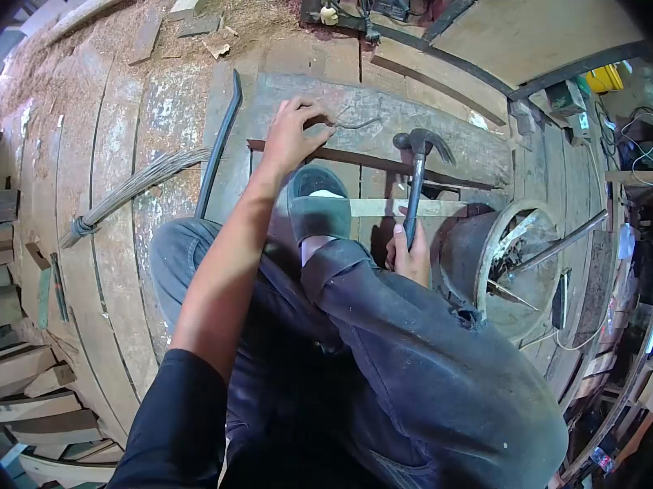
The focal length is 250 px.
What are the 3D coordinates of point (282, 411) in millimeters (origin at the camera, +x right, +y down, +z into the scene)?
(-60, 234, 290)

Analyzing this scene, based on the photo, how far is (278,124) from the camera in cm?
33.5

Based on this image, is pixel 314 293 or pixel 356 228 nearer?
pixel 314 293

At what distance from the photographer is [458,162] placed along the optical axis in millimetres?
428

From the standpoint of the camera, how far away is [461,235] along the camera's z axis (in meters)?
0.462

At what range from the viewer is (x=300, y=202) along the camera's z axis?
0.432 m

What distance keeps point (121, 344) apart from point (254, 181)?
2.018 feet

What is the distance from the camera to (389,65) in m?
0.438

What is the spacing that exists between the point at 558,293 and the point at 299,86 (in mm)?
1018

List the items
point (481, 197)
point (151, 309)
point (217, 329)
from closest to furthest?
point (217, 329) < point (151, 309) < point (481, 197)

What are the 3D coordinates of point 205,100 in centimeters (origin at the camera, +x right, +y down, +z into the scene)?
(-25.0, -30.4, 41.9)

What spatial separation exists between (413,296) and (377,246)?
258mm

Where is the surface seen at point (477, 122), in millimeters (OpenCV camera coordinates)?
(393, -318, 508)

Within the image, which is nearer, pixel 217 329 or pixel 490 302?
pixel 217 329

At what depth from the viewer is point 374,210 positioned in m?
0.495

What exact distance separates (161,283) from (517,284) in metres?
0.746

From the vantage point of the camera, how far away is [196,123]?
42.6 centimetres

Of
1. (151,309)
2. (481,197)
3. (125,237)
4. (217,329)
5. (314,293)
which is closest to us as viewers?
(217,329)

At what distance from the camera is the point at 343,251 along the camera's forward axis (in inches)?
14.96

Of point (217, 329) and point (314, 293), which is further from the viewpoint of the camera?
point (314, 293)

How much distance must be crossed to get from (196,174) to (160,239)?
0.182 metres

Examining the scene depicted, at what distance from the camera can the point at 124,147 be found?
397 millimetres

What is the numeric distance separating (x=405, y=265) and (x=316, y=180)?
0.208 m
